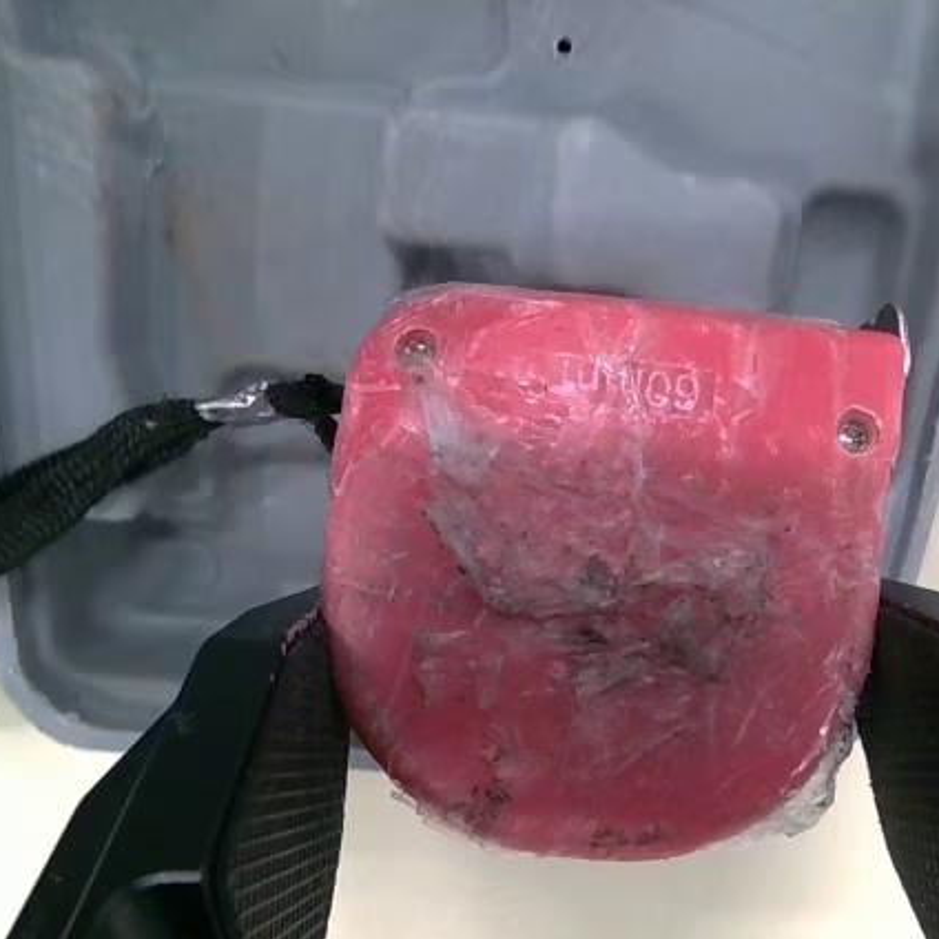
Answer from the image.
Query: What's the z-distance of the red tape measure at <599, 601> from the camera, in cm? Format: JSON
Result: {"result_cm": 8.4}
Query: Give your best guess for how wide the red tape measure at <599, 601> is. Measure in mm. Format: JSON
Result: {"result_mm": 55}
